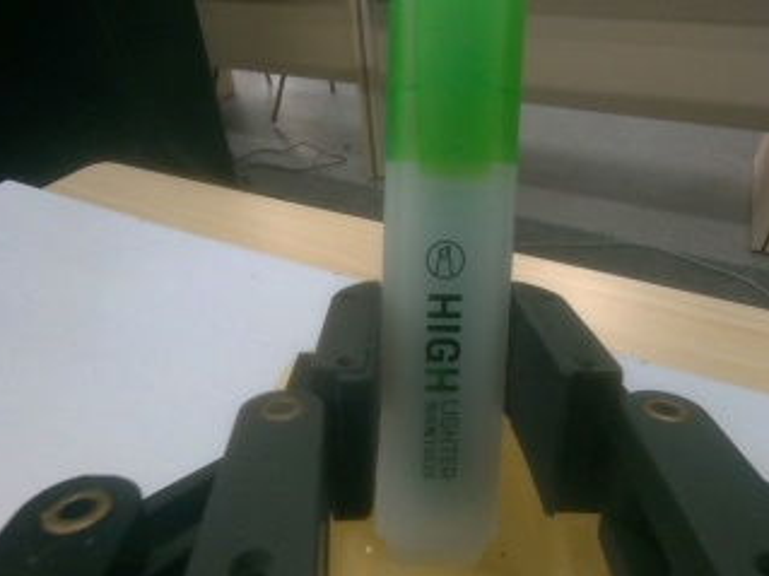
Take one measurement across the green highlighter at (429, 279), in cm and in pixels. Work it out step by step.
Physical span ≈ 2.1 cm
Edge pixels: (384, 277), (507, 283)
Span in the image = √((507 − 384)² + (283 − 277)²) = 123 px
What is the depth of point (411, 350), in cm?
9.1
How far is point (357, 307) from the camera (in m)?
0.093
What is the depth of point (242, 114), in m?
2.423
